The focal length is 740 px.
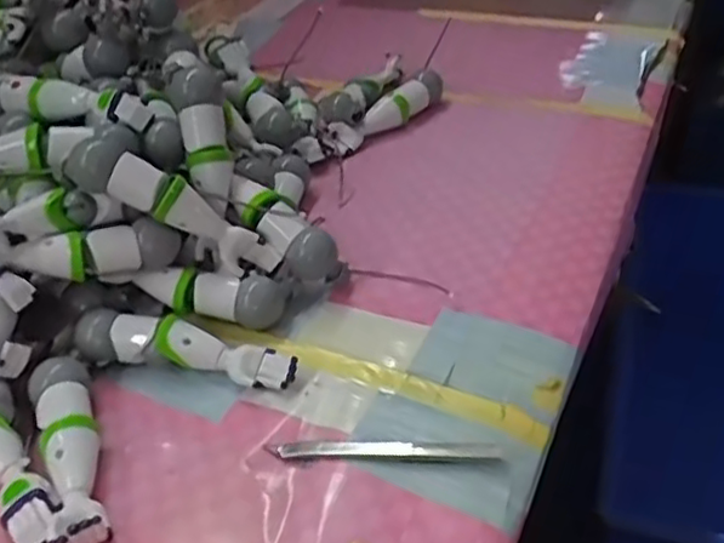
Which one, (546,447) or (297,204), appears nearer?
(546,447)

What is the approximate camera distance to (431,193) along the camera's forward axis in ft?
2.032

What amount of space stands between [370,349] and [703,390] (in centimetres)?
85.3

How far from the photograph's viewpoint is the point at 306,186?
2.085 ft

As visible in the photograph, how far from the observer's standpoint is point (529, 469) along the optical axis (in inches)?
16.65

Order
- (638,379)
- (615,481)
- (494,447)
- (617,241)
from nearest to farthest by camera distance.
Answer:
(494,447), (617,241), (638,379), (615,481)

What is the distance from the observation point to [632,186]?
24.51 inches

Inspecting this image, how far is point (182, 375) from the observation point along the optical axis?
48.4 cm

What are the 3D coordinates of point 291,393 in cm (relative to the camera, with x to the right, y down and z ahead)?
(-4.4, 7.7, 46.8)

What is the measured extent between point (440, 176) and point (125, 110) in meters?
0.265

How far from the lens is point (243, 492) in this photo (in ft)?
1.367

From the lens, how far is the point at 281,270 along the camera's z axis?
52.6cm

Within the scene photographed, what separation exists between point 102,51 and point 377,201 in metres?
0.249

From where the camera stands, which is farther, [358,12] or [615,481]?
[615,481]

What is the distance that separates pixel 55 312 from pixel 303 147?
0.839ft

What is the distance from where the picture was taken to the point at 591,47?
0.817 metres

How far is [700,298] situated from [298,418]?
0.777 meters

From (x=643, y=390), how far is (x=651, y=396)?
0.016 m

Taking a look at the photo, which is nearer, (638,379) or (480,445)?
(480,445)

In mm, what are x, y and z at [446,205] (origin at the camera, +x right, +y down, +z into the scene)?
(69, -54, 608)

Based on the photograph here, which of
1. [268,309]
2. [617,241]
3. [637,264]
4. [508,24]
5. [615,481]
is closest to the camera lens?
[268,309]

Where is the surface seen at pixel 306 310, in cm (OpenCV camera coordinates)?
(-3.9, 2.8, 52.2)

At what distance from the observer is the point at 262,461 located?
0.429 metres
